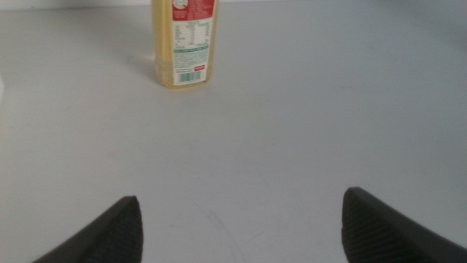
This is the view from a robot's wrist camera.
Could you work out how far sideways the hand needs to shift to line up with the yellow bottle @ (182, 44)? 5.5 centimeters left
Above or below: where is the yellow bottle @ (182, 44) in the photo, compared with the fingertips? Above
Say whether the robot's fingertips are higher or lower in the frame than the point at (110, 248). Higher
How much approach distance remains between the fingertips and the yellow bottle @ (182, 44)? 24.1 centimeters
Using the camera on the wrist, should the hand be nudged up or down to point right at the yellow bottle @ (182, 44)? Up
